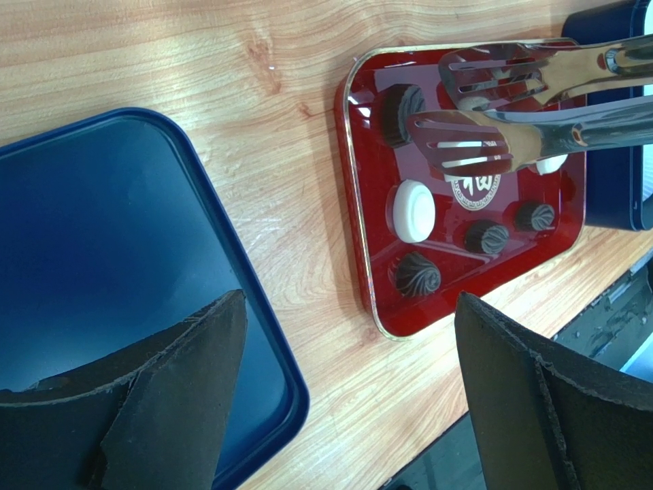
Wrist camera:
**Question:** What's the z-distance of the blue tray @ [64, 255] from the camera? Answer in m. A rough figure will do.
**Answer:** 0.18 m.

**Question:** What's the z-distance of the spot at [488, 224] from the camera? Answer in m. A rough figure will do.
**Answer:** 0.31 m.

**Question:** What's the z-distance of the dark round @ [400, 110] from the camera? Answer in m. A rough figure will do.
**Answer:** 0.25 m.

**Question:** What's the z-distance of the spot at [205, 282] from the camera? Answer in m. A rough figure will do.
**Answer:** 0.21 m.

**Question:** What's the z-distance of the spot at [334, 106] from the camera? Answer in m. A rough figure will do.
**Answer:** 0.24 m.

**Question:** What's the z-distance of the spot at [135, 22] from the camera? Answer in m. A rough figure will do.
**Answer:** 0.18 m.

